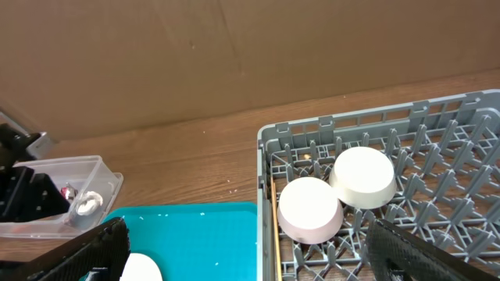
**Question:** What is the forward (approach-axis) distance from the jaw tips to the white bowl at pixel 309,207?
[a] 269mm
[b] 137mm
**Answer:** a

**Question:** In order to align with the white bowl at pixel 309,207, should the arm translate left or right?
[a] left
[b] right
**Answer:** b

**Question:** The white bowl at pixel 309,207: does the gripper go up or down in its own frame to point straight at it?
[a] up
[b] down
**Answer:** b

